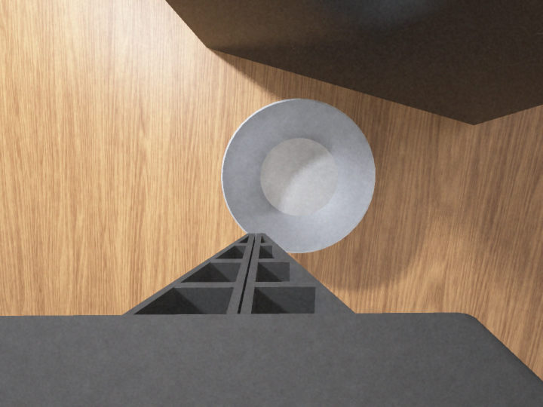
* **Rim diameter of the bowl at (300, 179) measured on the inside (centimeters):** 11 cm
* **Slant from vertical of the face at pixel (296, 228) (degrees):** 30°
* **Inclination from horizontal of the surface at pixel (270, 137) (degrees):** 59°
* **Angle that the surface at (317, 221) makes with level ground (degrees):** 59°
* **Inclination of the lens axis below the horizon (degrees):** 78°
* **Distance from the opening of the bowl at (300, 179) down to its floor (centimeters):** 4 cm
